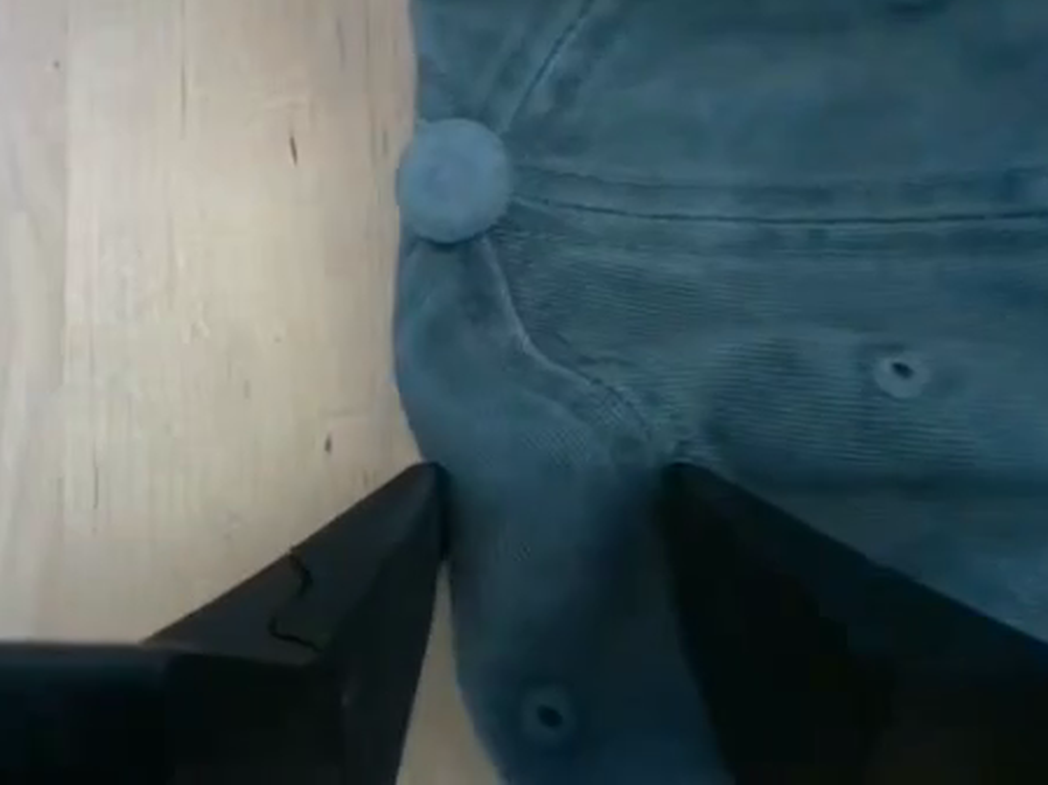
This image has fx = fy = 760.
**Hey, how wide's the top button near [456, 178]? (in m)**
0.016 m.

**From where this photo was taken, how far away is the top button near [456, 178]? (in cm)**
10.9 cm.

